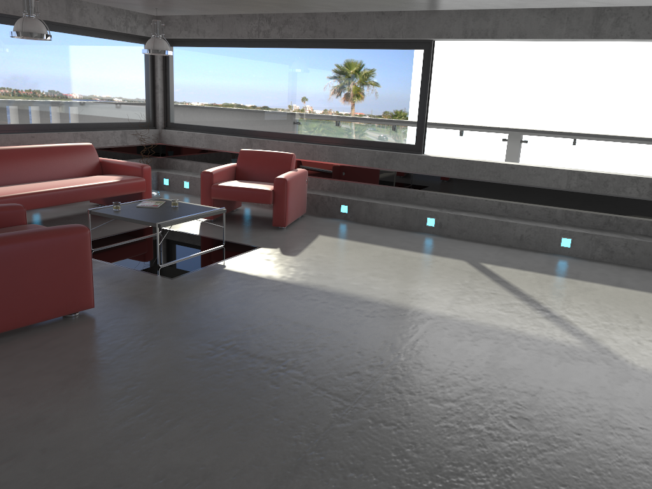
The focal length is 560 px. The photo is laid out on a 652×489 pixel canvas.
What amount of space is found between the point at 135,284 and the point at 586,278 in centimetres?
442

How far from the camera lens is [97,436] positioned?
9.03 feet

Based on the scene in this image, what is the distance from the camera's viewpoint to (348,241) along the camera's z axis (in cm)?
676

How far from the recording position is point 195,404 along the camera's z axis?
10.1 ft

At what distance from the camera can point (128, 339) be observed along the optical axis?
3823 mm

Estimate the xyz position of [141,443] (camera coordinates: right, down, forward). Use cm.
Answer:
(-89, 96, 272)

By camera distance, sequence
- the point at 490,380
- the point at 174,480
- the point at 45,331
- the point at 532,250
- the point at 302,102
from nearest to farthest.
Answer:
the point at 174,480
the point at 490,380
the point at 45,331
the point at 532,250
the point at 302,102

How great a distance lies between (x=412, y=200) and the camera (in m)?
7.86

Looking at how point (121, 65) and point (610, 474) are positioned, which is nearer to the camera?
point (610, 474)

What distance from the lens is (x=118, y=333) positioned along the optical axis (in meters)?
3.91

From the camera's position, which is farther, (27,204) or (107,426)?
(27,204)

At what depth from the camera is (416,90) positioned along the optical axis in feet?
25.3

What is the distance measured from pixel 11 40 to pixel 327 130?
14.4 feet

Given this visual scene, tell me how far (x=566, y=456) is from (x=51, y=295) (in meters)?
3.37

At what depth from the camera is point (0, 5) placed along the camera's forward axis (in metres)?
7.04

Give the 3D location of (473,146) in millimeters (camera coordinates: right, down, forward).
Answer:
(2540, -1684, 9729)

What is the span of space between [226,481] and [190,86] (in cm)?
814

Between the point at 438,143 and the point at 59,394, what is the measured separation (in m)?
8.15

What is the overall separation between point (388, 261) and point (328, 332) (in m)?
2.05

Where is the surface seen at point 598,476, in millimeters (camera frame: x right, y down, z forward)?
(1281, 1092, 2658)

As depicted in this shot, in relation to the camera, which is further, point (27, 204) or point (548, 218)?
point (548, 218)

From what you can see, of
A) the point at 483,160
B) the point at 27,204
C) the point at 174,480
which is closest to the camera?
the point at 174,480

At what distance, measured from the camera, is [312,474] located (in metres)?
2.56
